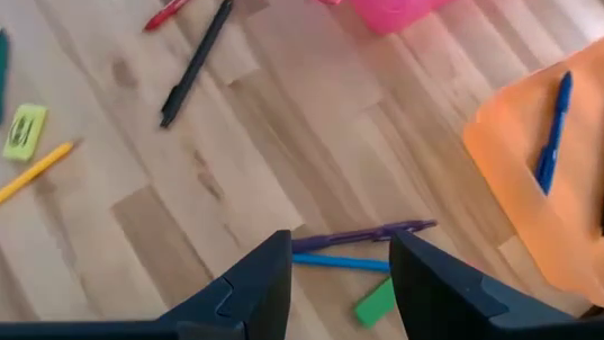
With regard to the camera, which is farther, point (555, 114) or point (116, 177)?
point (555, 114)

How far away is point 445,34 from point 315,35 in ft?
0.43

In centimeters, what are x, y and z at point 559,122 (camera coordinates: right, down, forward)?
(24.4, -4.5, 33.8)

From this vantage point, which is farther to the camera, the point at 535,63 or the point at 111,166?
the point at 535,63

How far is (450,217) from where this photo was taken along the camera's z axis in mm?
323

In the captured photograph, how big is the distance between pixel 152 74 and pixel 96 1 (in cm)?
9.5

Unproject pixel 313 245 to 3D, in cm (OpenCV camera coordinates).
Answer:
(1.0, 6.5, 31.0)

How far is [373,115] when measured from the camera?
1.123 ft

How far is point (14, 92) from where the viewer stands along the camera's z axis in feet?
1.09

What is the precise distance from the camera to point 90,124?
1.075 feet

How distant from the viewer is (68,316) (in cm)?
29.1

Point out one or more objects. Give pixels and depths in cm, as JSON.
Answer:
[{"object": "purple pen", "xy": [360, 236], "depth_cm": 31.3}, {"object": "green eraser", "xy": [372, 303], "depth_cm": 29.9}, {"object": "blue pen", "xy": [336, 264], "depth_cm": 30.5}]

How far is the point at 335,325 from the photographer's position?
297mm

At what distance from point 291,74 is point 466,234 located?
8.53 inches

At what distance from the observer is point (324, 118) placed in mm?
339

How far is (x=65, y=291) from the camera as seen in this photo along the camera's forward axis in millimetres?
295

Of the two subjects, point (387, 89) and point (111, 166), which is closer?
point (111, 166)

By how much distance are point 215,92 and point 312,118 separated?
92mm
